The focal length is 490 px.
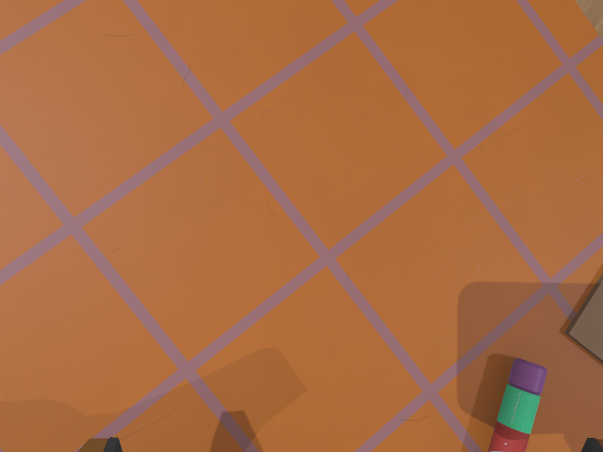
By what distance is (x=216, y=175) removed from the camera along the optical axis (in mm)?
160

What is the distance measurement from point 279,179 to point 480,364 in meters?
0.094

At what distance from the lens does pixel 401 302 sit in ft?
0.548

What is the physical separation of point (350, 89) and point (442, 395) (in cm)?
10.8

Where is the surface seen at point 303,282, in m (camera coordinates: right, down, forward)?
(0.001, 0.019, 0.162)

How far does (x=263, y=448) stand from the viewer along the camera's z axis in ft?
0.517

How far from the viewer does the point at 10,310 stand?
0.149m

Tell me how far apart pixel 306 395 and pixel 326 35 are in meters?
0.121

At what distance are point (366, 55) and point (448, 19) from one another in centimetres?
3.4

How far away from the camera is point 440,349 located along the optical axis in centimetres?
16.8

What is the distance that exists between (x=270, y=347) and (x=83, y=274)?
0.063 metres

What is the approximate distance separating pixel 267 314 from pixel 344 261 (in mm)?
31

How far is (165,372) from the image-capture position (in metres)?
0.155

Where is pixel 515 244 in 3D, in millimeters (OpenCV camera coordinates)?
(76, 6, 174)

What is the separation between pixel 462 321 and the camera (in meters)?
0.170

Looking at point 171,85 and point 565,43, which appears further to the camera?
point 565,43

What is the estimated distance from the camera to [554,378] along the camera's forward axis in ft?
0.569

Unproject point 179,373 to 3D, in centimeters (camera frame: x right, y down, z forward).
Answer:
(-3.8, 4.6, 15.5)

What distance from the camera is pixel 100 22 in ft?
0.517
